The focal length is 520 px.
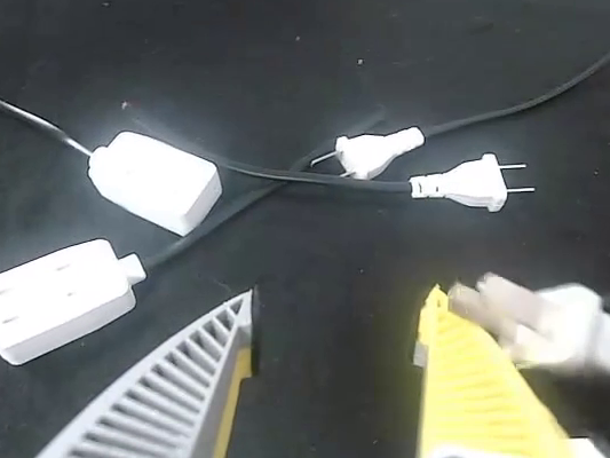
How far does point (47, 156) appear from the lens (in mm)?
237

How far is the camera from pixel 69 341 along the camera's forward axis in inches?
7.49

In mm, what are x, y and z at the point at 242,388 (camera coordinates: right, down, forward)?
(-23, 58, 187)

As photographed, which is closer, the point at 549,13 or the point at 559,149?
the point at 559,149

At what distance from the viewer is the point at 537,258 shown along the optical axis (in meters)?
0.21

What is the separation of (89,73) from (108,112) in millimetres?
30

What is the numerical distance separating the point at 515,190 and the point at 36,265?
0.642 feet

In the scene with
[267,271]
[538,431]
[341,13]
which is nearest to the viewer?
[538,431]

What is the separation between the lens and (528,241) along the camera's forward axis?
8.58 inches

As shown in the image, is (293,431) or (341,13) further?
(341,13)

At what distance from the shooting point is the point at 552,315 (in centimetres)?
9.8

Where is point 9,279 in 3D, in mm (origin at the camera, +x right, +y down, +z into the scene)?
(-104, 18, 184)

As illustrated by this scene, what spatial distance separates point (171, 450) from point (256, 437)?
10.6 cm

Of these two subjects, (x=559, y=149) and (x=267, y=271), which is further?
(x=559, y=149)

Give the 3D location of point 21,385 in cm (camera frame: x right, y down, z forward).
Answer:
(-10.1, 5.6, 18.6)

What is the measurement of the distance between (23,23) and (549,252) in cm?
29.0

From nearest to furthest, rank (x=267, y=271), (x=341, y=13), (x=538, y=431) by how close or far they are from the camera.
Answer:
(x=538, y=431) < (x=267, y=271) < (x=341, y=13)

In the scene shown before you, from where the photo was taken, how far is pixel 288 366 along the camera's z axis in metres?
0.19

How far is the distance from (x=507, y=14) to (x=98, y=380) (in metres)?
0.27

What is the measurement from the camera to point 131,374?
9.6 cm

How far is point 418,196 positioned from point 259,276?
0.07m

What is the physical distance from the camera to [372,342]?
0.20m

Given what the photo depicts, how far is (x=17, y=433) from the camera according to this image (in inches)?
7.02
